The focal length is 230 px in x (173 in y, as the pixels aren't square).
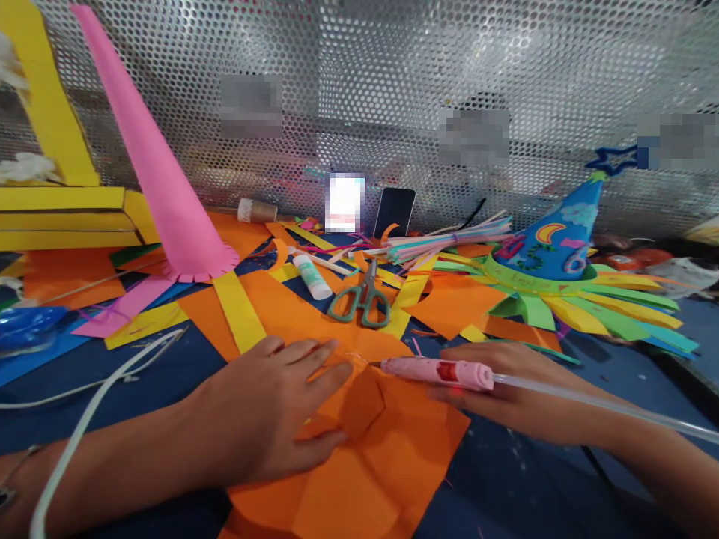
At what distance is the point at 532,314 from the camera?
317 mm

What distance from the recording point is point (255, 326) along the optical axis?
294mm

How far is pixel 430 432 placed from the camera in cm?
22.1

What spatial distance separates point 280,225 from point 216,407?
1.410 feet

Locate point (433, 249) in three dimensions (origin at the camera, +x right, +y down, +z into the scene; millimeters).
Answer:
(141, -52, 455)

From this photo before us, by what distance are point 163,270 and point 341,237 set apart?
33.0 cm

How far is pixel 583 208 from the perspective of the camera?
0.315 metres

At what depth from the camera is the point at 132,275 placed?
340 millimetres

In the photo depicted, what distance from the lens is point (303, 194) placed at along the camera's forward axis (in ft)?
1.665

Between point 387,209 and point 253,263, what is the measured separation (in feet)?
1.019

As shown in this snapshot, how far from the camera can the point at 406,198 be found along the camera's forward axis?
494mm

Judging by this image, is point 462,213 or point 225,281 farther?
point 462,213

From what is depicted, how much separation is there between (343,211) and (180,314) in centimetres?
36.2

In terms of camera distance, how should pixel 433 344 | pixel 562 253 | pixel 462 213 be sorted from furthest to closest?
pixel 462 213 > pixel 562 253 > pixel 433 344

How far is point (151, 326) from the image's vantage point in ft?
0.910

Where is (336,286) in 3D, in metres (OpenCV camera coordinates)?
(-0.038, 0.036, 0.378)

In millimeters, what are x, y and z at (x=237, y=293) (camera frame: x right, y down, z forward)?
(-181, 46, 336)

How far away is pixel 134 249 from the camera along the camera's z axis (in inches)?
15.14

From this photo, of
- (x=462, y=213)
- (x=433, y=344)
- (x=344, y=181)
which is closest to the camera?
(x=433, y=344)

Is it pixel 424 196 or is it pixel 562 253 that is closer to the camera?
pixel 562 253

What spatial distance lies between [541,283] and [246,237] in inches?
20.61

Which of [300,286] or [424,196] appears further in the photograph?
[424,196]

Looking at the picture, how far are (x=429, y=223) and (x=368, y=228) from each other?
0.486 feet
